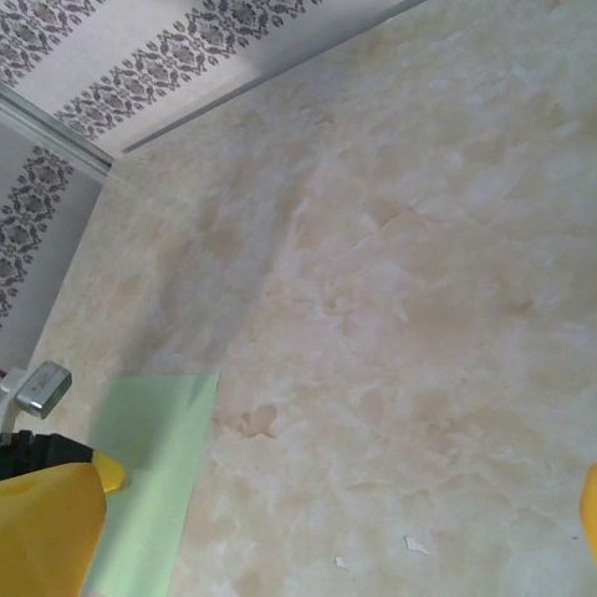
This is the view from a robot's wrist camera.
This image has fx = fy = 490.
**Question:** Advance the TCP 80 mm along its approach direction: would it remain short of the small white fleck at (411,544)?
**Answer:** Yes.

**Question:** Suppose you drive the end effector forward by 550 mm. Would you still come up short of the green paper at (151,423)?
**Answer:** No.

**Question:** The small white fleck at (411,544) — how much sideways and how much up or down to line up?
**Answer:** Right: 40 mm and down: 174 mm.

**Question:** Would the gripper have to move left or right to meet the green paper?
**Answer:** Left.

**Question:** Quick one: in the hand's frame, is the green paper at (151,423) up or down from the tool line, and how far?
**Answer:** Down: 241 mm.

